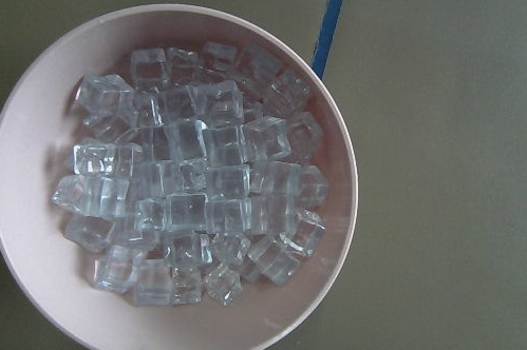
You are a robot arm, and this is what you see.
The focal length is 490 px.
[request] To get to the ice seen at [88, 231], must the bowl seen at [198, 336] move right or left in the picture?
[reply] left
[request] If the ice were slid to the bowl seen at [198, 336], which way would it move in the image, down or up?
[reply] down
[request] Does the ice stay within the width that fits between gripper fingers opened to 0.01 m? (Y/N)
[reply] N
